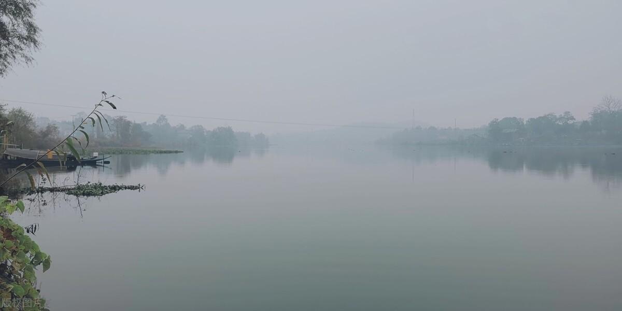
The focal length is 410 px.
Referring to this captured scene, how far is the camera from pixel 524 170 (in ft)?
103

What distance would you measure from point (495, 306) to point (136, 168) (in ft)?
110

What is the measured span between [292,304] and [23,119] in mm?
46500

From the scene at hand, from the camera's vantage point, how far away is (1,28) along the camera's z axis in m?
16.1

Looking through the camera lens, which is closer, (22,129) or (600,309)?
(600,309)

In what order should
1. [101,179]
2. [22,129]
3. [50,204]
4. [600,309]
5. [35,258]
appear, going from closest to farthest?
[35,258]
[600,309]
[50,204]
[101,179]
[22,129]

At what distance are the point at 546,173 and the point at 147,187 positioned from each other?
1007 inches

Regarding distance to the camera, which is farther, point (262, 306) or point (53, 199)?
point (53, 199)

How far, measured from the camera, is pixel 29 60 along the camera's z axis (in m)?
18.0

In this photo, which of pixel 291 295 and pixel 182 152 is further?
pixel 182 152

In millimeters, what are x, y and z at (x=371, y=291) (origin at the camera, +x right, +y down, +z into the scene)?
(971, 2189, 6523)

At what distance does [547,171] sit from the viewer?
97.3 ft

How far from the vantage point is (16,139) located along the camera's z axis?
36.1 metres

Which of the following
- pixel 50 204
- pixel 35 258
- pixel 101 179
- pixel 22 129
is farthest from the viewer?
pixel 22 129

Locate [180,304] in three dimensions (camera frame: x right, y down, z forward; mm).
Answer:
(-1959, 2231, 6094)

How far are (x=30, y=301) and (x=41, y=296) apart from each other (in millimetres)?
2586

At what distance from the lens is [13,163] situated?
29734mm

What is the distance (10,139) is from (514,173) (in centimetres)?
3464

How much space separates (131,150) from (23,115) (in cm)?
2690

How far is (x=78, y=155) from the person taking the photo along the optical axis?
12.2 feet

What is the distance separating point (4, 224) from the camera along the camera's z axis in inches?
148

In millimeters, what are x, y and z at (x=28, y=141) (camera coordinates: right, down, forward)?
(-27300, -1376, 39156)

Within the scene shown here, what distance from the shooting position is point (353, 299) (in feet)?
20.4
